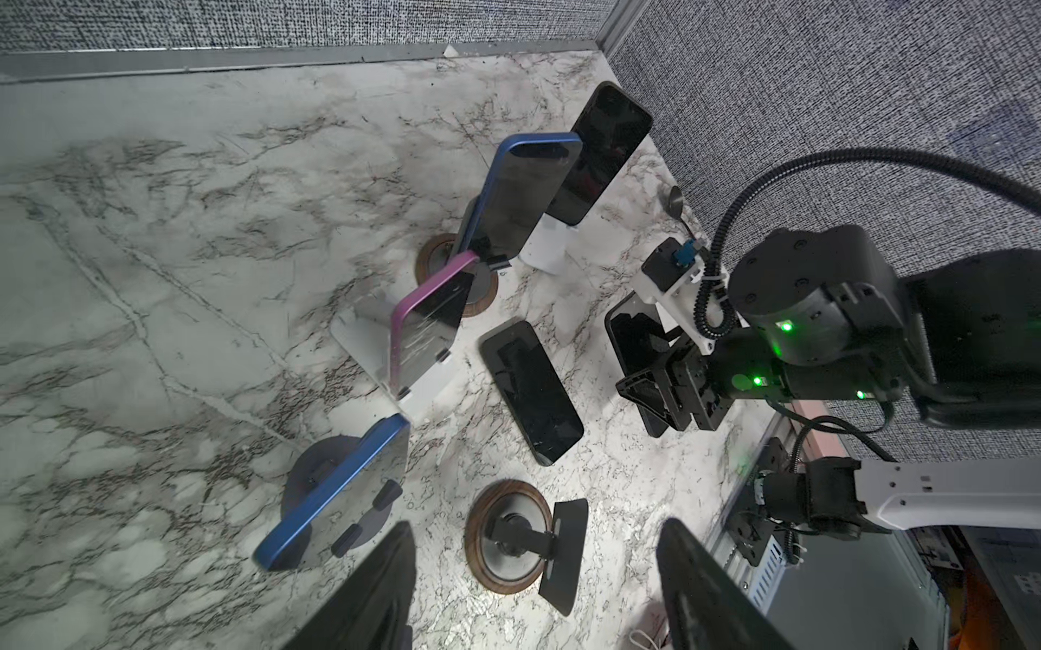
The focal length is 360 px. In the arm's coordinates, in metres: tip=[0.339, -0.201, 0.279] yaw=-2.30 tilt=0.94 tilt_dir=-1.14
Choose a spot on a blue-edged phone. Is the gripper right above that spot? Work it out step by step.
Blue-edged phone: at (338, 489)
Spot straight below the gripper: (379, 503)
Gap right in the picture ≈ -0.043 m
Gap up in the picture ≈ 0.012 m
Picture right, in the arm's axes = (cos(yaw), sin(yaw)) = (cos(-2.30), sin(-2.30)) = (-0.666, -0.746)
Picture up, in the arm's axes = (-sin(yaw), cos(yaw)) = (0.746, -0.666)
Move = gap right * picture right + gap up * picture up = -0.043 * (-0.666, -0.746) + 0.012 * (0.746, -0.666) = (0.038, 0.024) m
Goal = tip + move = (0.339, -0.201) + (0.038, 0.024) = (0.377, -0.177) m
Length of the move = sqrt(0.038^2 + 0.024^2) = 0.045 m
Lined up (within 0.02 m)? 0.045 >= 0.02, so no
